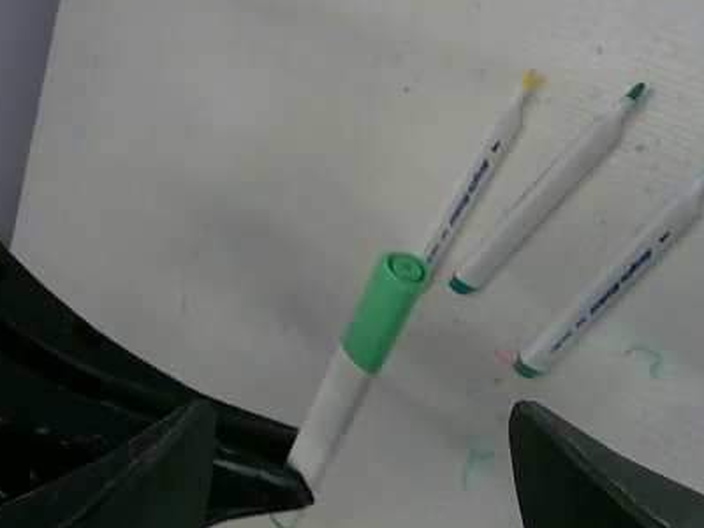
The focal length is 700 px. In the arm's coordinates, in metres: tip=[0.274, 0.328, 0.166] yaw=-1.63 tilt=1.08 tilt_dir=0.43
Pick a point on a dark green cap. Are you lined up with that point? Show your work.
Dark green cap: at (395, 286)
Where the gripper would land if lowered straight down: (627, 355)
Gap right in the picture ≈ 0.004 m
Gap up in the picture ≈ 0.022 m
Picture right, in the arm's axes = (cos(yaw), sin(yaw)) = (cos(-1.63), sin(-1.63)) = (-0.059, -0.998)
Picture up, in the arm's axes = (-sin(yaw), cos(yaw)) = (0.998, -0.059)
Move = gap right · picture right + gap up · picture up = 0.004 · (-0.059, -0.998) + 0.022 · (0.998, -0.059) = (0.022, -0.005) m
Target = tip + move = (0.274, 0.328) + (0.022, -0.005) = (0.296, 0.323) m
Distance to move = √(0.022² + (-0.005)²) = 0.023 m
Lined up (within 0.02 m)? 0.023 ≥ 0.02, so no
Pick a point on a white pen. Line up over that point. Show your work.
White pen: at (597, 136)
Where the gripper would land if lowered straight down: (627, 355)
Gap right in the picture ≈ -0.007 m
Gap up in the picture ≈ 0.084 m
Picture right, in the arm's axes = (cos(yaw), sin(yaw)) = (cos(-1.63), sin(-1.63)) = (-0.059, -0.998)
Picture up, in the arm's axes = (-sin(yaw), cos(yaw)) = (0.998, -0.059)
Move = gap right · picture right + gap up · picture up = -0.007 · (-0.059, -0.998) + 0.084 · (0.998, -0.059) = (0.084, 0.002) m
Target = tip + move = (0.274, 0.328) + (0.084, 0.002) = (0.358, 0.330) m
Distance to move = √(0.084² + 0.002²) = 0.084 m
Lined up to begin with (within 0.02 m)? 0.084 ≥ 0.02, so no
